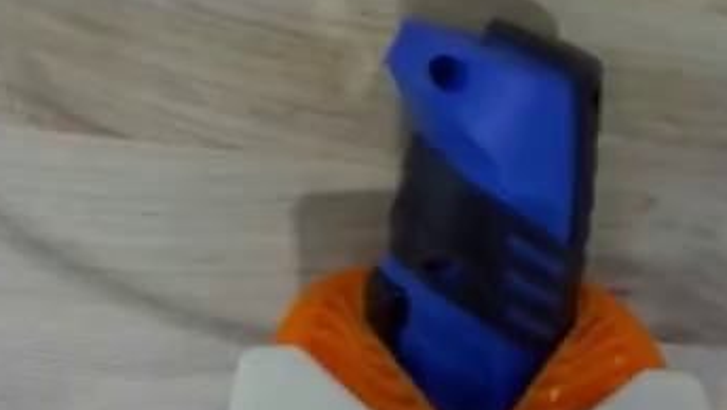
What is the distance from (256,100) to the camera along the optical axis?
181mm

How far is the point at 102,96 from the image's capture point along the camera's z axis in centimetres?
18.1

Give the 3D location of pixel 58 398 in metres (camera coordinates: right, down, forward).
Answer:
(-0.081, 0.052, 0.217)

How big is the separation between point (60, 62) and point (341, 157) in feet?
0.208

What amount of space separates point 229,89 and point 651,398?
0.113 meters

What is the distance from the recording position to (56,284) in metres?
0.201

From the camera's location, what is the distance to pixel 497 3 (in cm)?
17.2

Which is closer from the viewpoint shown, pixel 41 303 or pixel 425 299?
pixel 425 299

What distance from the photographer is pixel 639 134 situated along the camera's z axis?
186mm

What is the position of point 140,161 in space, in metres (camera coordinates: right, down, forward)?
(-0.051, -0.010, 0.187)

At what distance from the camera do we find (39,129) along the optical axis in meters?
0.184

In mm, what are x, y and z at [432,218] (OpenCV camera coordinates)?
(15, 3, 164)

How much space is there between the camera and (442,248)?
16.4 centimetres

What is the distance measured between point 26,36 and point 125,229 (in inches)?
1.88

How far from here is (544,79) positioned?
0.155 m

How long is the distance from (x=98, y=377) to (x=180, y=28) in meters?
0.098

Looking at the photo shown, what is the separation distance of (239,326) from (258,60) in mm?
72

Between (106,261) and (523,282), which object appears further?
(106,261)

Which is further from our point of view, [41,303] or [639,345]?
[41,303]

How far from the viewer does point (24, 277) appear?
0.657 ft
